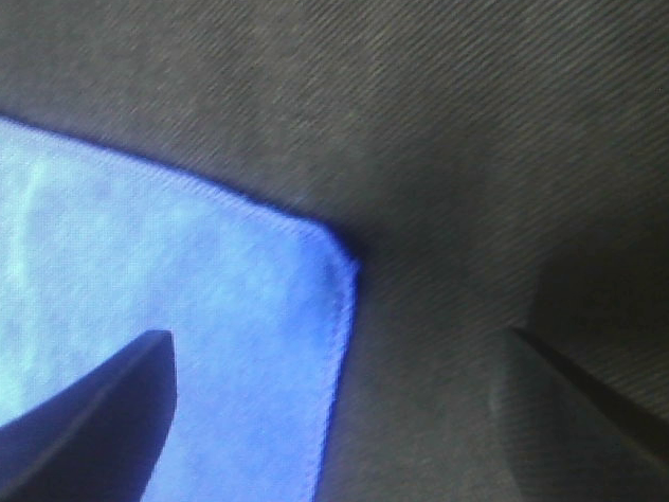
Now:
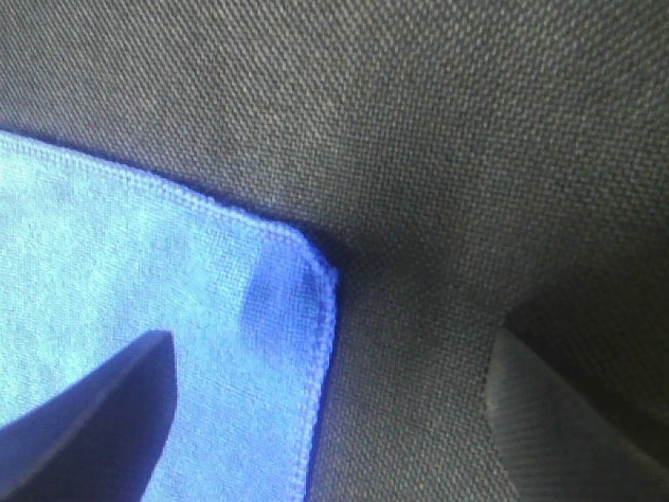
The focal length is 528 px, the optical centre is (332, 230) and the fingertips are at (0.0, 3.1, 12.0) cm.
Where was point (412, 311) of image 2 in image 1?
[424, 299]
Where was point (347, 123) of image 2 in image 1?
[367, 132]
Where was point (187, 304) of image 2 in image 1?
[216, 295]
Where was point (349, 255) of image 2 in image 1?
[368, 248]
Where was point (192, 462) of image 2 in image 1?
[214, 442]
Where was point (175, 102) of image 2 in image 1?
[210, 111]
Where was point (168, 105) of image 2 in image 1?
[204, 113]
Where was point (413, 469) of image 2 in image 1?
[418, 445]
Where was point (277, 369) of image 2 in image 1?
[298, 353]
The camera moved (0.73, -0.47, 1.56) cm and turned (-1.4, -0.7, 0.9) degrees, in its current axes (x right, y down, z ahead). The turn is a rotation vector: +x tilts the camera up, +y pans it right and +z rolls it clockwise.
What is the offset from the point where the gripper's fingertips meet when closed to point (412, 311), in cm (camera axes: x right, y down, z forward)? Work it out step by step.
Same point in image 1: (424, 299)
Lens distortion: small
Without the rotation = (424, 299) rotated by (1.4, 0.7, -0.9) degrees = (431, 285)
Shift in y = 285 - 311 = -26 px
Pixels from centre = 285 - 230 = 55 px
Depth = (focal length * move down - pixels from centre * move ahead) / shift = (528 * (-0.47) - 55 * 1.56) / (-26) = (-248.16 - 85.8) / (-26) = -333.96 / (-26) = 12.8 cm
Right of the camera = (x - centre x) * depth / focal length = (412 - 332) * 12.8 / 528 = 1.9 cm
Down from the camera = (y - centre y) * depth / focal length = (311 - 230) * 12.8 / 528 = 2.0 cm
From the fingertips = (right, down, depth) - fingertips = (1.9, 2.0, 12.8) - (0.0, 3.1, 12.0) = (1.9, -1.1, 0.8) cm
Would closing now pinch that exact spot? maybe
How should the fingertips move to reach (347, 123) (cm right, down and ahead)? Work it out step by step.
Same point in image 1: (367, 132)
Lens distortion: small
Without the rotation = (367, 132) rotated by (1.4, 0.7, -0.9) degrees = (372, 118)
Shift in x = 372 - 347 = 25 px
Pixels from centre = 372 - 332 = 40 px
Depth = (focal length * move right - pixels from centre * move ahead) / shift = (528 * 0.73 - 40 * 1.56) / 25 = (385.44 - 62.4) / 25 = 323.04 / 25 = 12.9 cm
Right of the camera = (x - centre x) * depth / focal length = (347 - 332) * 12.9 / 528 = 0.4 cm
Down from the camera = (y - centre y) * depth / focal length = (123 - 230) * 12.9 / 528 = -2.6 cm
From the fingertips = (right, down, depth) - fingertips = (0.4, -2.6, 12.9) - (0.0, 3.1, 12.0) = (0.4, -5.7, 0.9) cm
Would closing now pinch that exact spot? no
